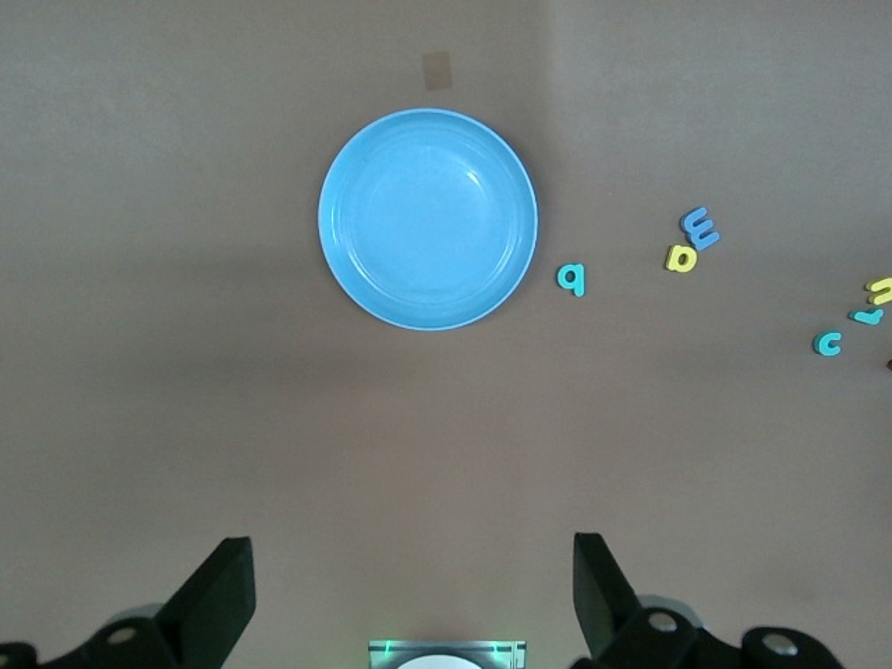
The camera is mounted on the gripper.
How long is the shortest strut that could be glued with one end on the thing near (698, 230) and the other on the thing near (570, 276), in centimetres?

9.6cm

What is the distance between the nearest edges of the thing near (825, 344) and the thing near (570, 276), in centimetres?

24.1cm

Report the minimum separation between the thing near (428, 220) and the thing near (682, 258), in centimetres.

13.1cm

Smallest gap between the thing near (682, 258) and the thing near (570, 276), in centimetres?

7.8cm

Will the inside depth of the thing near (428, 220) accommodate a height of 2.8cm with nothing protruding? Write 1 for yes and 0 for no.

0

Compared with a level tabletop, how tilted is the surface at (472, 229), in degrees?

1°

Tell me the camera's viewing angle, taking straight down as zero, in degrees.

17°

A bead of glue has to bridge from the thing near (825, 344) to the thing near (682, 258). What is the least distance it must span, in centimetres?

15.2cm

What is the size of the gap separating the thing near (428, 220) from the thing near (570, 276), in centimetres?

3.6cm

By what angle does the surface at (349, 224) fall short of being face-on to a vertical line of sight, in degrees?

22°

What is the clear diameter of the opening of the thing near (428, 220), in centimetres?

18.7cm

